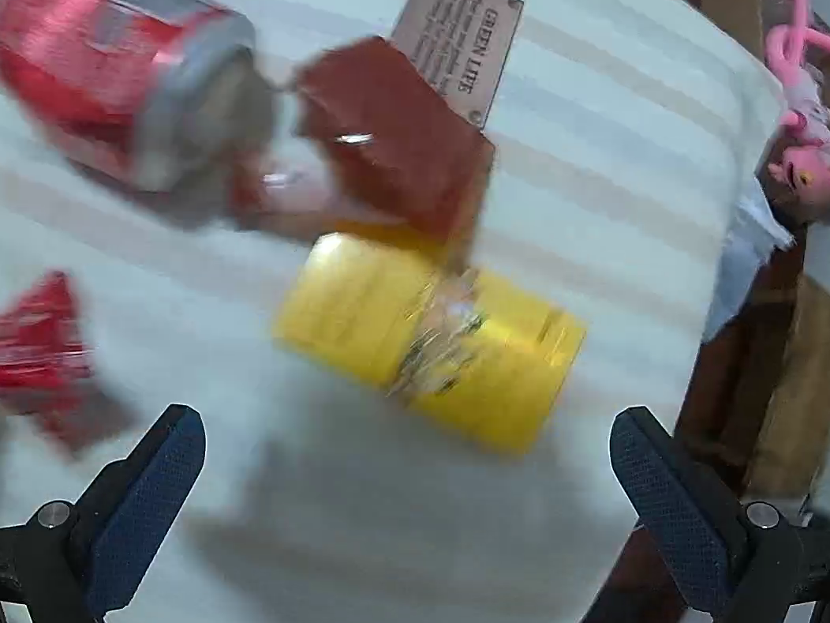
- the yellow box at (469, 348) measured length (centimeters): 10.4
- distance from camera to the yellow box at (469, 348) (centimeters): 17.0
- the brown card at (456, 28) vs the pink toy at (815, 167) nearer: brown card
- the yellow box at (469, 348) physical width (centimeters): 4.9
